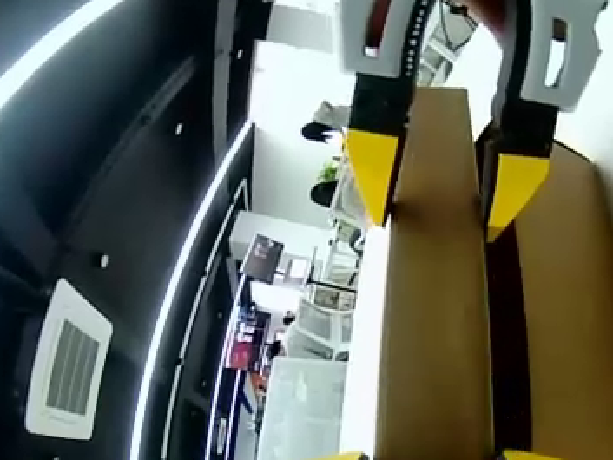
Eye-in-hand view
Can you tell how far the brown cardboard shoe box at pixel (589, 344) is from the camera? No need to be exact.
about 13 cm
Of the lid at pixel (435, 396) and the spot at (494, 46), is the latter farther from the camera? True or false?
true
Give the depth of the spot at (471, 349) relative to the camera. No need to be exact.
about 11 cm
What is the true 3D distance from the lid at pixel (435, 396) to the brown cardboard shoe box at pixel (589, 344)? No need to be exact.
about 9 cm
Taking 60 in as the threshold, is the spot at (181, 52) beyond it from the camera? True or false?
true
